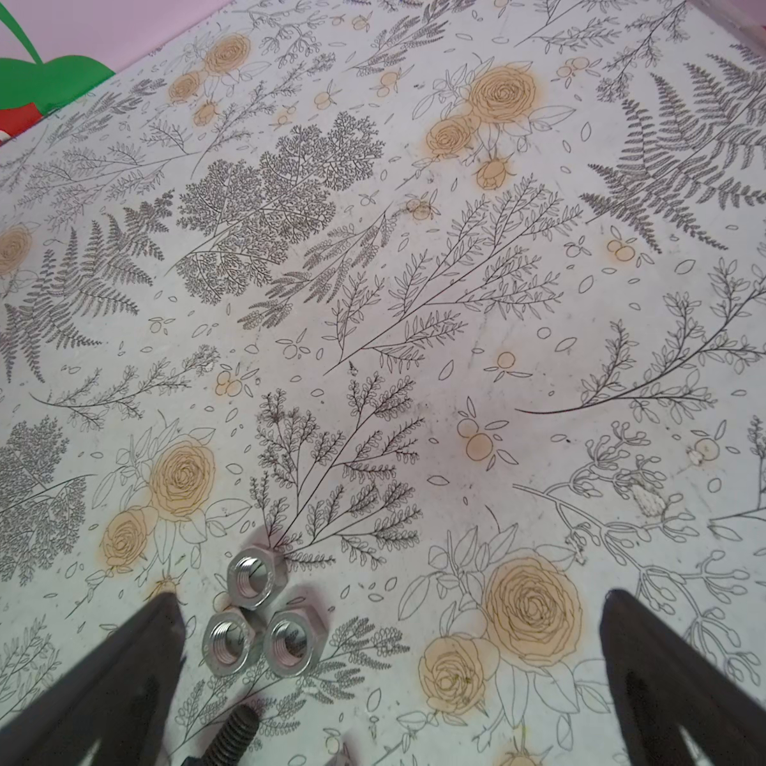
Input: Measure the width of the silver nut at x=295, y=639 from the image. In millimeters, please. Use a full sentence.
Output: A grasp on the silver nut at x=295, y=639 requires a jaw opening of about 27 millimeters.
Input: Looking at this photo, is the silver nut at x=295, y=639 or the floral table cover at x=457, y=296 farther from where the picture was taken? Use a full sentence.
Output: Of the two, the silver nut at x=295, y=639 and the floral table cover at x=457, y=296, the farther is the floral table cover.
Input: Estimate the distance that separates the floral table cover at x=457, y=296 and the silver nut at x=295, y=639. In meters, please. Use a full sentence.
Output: The 3D distance between the floral table cover at x=457, y=296 and the silver nut at x=295, y=639 comes to 0.173 meters.
